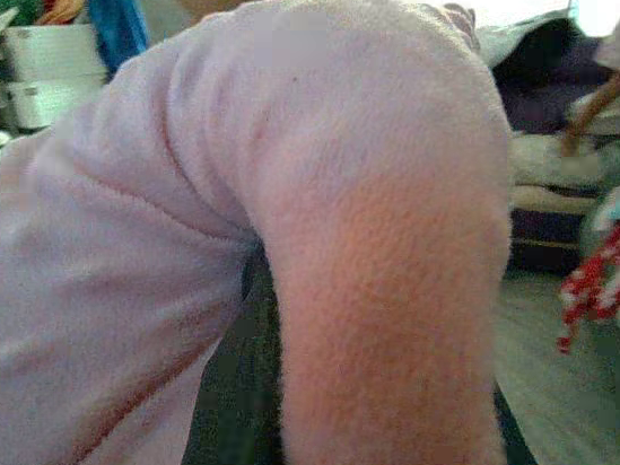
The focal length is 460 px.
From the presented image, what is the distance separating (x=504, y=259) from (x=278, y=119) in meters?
0.038

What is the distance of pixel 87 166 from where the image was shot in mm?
109

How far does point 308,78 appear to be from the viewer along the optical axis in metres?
0.068

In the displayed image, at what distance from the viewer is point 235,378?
0.061 meters

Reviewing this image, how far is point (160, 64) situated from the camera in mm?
104

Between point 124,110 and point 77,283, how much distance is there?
0.041 m

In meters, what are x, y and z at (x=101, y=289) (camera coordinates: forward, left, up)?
(0.097, 0.045, -0.012)

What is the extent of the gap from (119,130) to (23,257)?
0.036 meters

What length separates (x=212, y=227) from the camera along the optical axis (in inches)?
3.92

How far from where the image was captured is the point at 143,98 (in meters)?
0.103

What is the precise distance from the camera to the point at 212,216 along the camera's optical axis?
98 millimetres

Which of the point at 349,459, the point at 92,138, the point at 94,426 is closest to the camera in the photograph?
the point at 349,459

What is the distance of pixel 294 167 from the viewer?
2.51 inches

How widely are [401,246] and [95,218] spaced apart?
0.077 m

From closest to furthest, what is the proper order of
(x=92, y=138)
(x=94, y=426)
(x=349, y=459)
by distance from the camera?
(x=349, y=459) < (x=94, y=426) < (x=92, y=138)

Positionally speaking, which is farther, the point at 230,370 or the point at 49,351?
the point at 49,351

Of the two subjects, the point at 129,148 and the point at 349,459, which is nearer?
the point at 349,459

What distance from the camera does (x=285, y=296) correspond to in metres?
0.063

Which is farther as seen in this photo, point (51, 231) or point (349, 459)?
point (51, 231)

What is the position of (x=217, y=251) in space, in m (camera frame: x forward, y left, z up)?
(0.101, 0.020, -0.004)

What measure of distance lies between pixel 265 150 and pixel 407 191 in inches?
0.94

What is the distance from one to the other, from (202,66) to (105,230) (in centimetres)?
4.3

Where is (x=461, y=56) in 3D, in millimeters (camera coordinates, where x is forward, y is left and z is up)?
(73, -24, 28)
